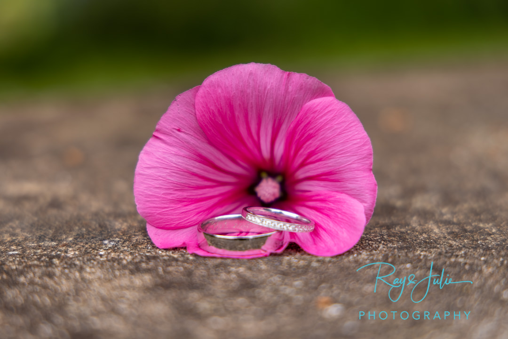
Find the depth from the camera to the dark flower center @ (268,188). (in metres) 0.20 m or so.
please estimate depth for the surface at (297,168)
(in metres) Somewhere near 0.20 m.
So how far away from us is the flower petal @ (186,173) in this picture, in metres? Looks like 0.19 m.
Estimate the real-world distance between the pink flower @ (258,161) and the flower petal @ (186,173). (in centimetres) They're about 2 cm apart.
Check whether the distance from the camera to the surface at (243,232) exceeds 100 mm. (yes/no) yes
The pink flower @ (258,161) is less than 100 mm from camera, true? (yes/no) no
